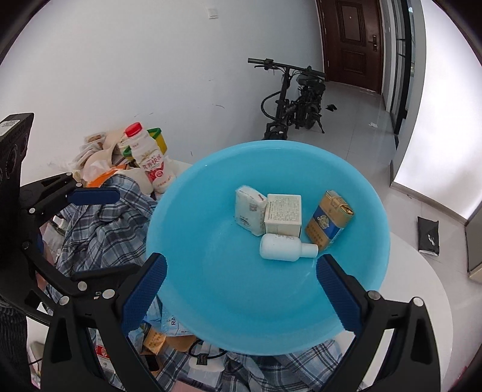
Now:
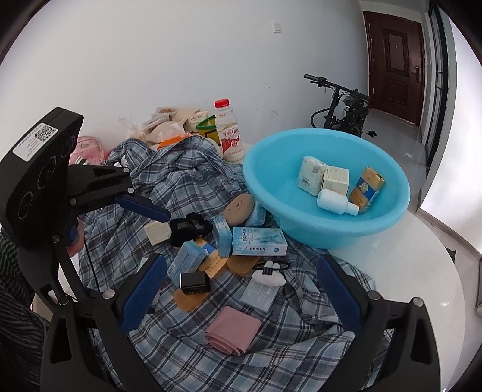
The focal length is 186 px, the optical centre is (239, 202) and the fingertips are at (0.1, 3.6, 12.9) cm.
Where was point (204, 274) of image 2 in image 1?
[147, 355]
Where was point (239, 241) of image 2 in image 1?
[168, 326]
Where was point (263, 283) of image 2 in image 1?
[201, 370]
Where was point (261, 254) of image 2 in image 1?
[195, 335]
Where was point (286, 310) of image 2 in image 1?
[235, 385]
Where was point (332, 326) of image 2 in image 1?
out of view
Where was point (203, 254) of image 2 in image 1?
[141, 332]
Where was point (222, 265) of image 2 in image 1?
[162, 342]
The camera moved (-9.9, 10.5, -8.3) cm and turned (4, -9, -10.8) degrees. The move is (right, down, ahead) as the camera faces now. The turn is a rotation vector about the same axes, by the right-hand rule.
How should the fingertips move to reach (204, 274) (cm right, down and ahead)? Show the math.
Same point in image 1: (147, 355)
Lens distortion: too large to triangulate
Depth by eye: about 26.1 cm
Right of the camera: about -5.3 cm
Down from the camera: about 10.8 cm
Offset = (right, down, depth) - fingertips = (-5.3, 10.8, 26.1) - (0.1, 3.6, 12.9) = (-5.4, 7.2, 13.2) cm
Between the fingers? no
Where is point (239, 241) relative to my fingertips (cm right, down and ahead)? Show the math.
Same point in image 1: (168, 326)
Lens distortion: too large to triangulate
Depth by eye: about 28.6 cm
Right of the camera: about -0.1 cm
Down from the camera: about 6.2 cm
Offset = (right, down, depth) - fingertips = (-0.1, 6.2, 28.6) - (0.1, 3.6, 12.9) = (-0.2, 2.6, 15.7) cm
Between the fingers? no
